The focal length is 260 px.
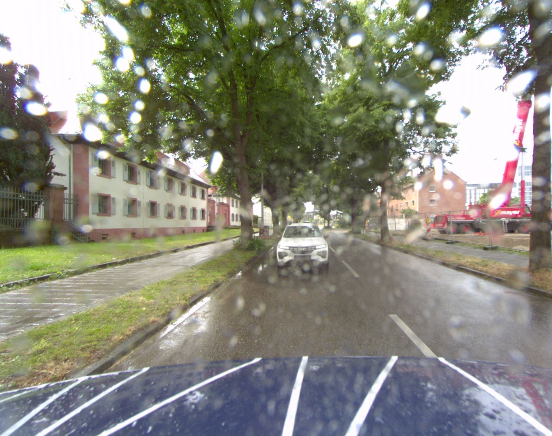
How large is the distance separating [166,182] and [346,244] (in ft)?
69.9

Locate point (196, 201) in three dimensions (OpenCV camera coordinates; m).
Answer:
(-10.50, -2.21, 38.06)

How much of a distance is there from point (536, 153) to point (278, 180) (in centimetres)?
1855

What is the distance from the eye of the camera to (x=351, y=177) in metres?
32.5

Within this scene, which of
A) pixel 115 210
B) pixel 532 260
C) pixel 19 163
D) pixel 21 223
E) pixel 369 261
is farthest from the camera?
pixel 115 210

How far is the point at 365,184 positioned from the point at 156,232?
22217 mm

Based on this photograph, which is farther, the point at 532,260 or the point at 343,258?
the point at 343,258

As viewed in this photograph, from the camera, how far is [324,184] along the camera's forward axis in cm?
6673

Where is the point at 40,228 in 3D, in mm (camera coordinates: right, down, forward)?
(-15587, 710, 19866)

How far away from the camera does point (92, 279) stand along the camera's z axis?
7868 mm

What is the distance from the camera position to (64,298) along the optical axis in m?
6.02

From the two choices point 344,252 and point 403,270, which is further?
point 344,252

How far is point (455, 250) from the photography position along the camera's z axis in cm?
1253

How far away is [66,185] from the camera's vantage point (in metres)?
19.8

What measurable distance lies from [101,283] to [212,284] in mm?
2999

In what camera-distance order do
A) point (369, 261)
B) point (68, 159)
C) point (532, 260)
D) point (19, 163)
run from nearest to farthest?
point (532, 260) → point (369, 261) → point (19, 163) → point (68, 159)

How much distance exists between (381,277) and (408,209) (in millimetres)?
48393

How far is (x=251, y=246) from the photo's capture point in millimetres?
12733

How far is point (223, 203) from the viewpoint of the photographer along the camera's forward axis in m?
50.2

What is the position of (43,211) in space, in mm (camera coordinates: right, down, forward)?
(-15453, -383, 19903)

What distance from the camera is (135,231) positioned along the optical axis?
82.2 ft

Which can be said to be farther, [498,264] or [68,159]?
[68,159]

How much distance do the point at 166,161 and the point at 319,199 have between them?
39.5 meters
